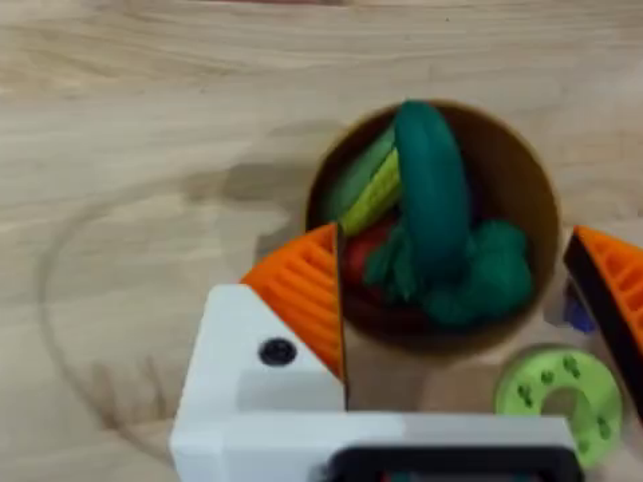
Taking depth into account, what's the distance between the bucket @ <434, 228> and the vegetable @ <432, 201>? 1.4cm
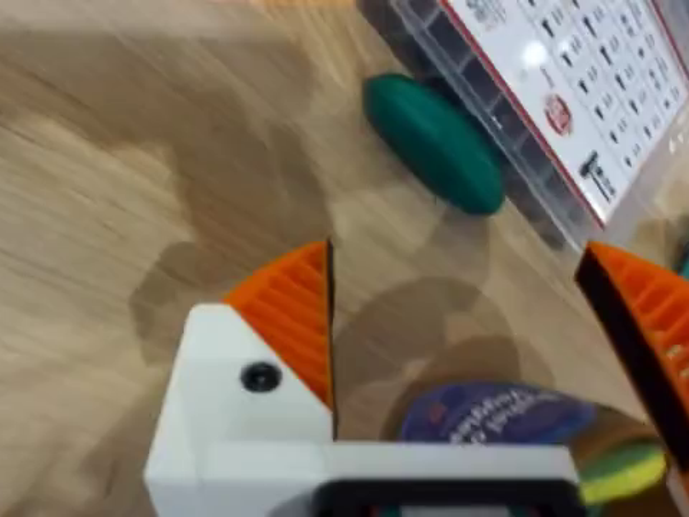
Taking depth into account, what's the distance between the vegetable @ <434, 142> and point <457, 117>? 1.8cm
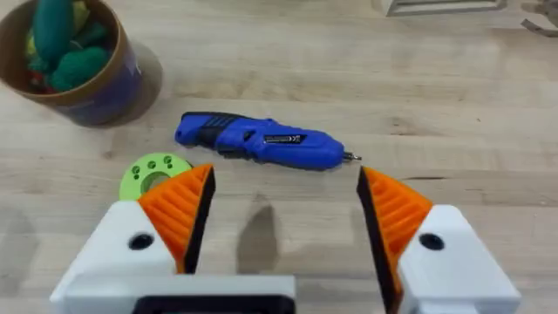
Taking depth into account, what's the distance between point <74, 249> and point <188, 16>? 34.8cm
